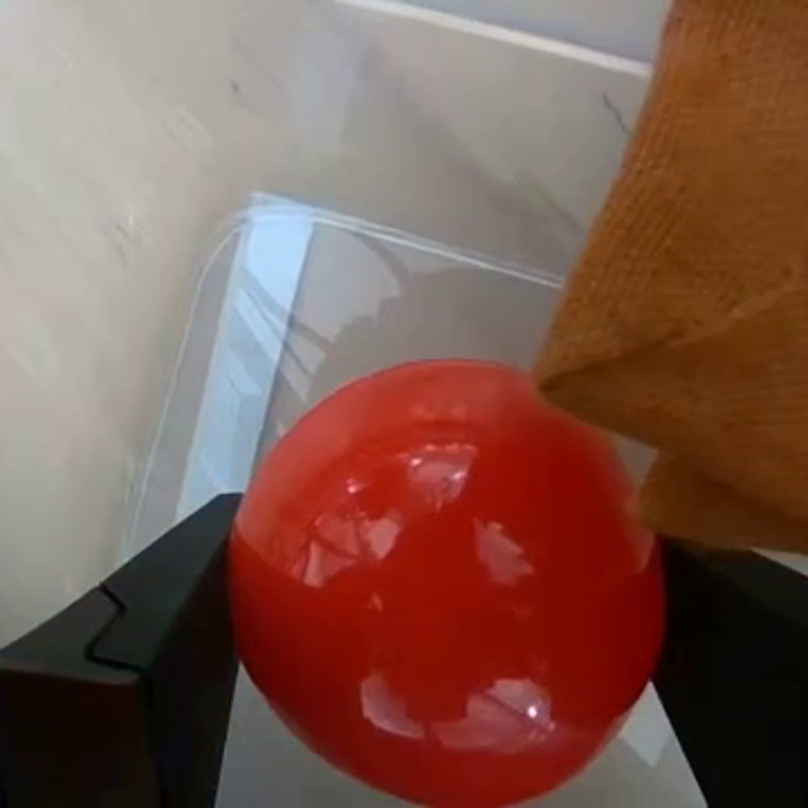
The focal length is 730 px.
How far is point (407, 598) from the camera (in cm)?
7.9
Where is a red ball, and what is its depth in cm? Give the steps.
Pixel: (438, 589)
Edges: (271, 447), (622, 720)
Apparent size = √((622 − 271)² + (720 − 447)²) = 445 px
Real size ≈ 5.2 cm
Depth = focal length × real size / apparent size = 730 × 5.2 / 445 = 8.5 cm
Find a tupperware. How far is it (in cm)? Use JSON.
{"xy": [261, 234], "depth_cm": 12.8}
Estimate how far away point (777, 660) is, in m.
0.075
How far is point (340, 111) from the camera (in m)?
0.124
